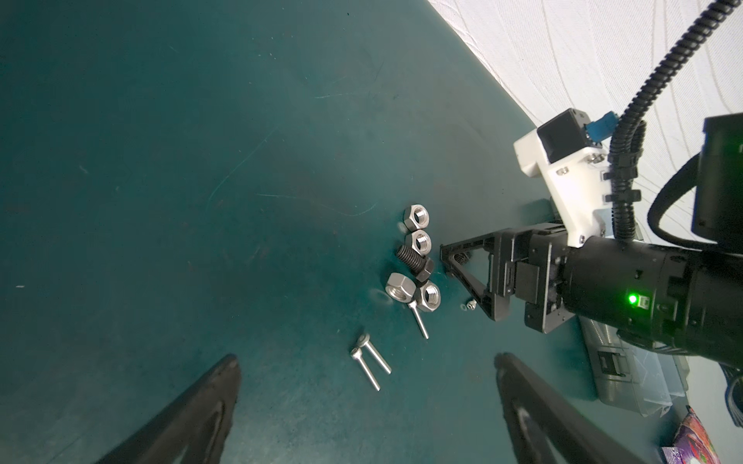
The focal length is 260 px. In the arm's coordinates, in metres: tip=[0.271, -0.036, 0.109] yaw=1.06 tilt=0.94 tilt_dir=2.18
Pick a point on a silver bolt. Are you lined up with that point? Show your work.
Silver bolt: at (357, 350)
Spot straight below the gripper: (285, 352)
Offset right in the picture ~ 0.053 m
Offset up in the picture ~ -0.001 m
Picture right, in the arm's axes = (cos(yaw), sin(yaw)) = (cos(1.06), sin(1.06)) = (0.489, 0.872)
Picture up, in the arm's axes = (-sin(yaw), cos(yaw)) = (-0.872, 0.489)
Move = offset right * picture right + offset up * picture up = 0.053 * (0.489, 0.872) + (-0.001) * (-0.872, 0.489) = (0.027, 0.046) m
New position = tip + move = (0.271, -0.036) + (0.027, 0.046) = (0.298, 0.010) m
Distance to move = sqrt(0.027**2 + 0.046**2) = 0.053 m
Lined up (within 0.02 m)? 0.053 >= 0.02, so no
